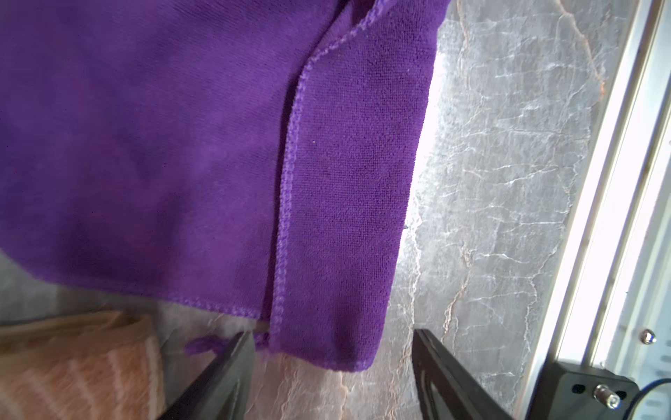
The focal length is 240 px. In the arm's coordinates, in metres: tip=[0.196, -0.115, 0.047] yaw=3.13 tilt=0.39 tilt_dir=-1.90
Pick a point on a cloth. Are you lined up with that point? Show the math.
Cloth: pixel (210, 130)
Going straight down, the gripper lands at: (326, 302)
Offset right in the picture ≈ -0.056 m
Offset up in the picture ≈ 0.083 m
Picture right, in the arm's axes = (cos(yaw), sin(yaw)) = (cos(3.13), sin(3.13)) = (-1.000, 0.012)
Picture up, in the arm's axes = (-sin(yaw), cos(yaw)) = (-0.012, -1.000)
Move = offset right · picture right + offset up · picture up = -0.056 · (-1.000, 0.012) + 0.083 · (-0.012, -1.000) = (0.055, -0.084) m
Target = tip + move = (0.196, -0.115) + (0.055, -0.084) = (0.251, -0.199) m
Length of the move = √(0.055² + (-0.084)²) = 0.100 m
Lined up (within 0.02 m)? 0.100 ≥ 0.02, so no
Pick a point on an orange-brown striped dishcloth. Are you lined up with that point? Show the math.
Orange-brown striped dishcloth: pixel (82, 366)
Going straight down, the gripper lands at: (326, 302)
Offset right in the picture ≈ -0.108 m
Offset up in the picture ≈ -0.014 m
Picture right, in the arm's axes = (cos(yaw), sin(yaw)) = (cos(3.13), sin(3.13)) = (-1.000, 0.012)
Picture up, in the arm's axes = (-sin(yaw), cos(yaw)) = (-0.012, -1.000)
Move = offset right · picture right + offset up · picture up = -0.108 · (-1.000, 0.012) + (-0.014) · (-0.012, -1.000) = (0.108, 0.013) m
Target = tip + move = (0.196, -0.115) + (0.108, 0.013) = (0.304, -0.102) m
Length of the move = √(0.108² + 0.013²) = 0.109 m
Lined up (within 0.02 m)? 0.109 ≥ 0.02, so no
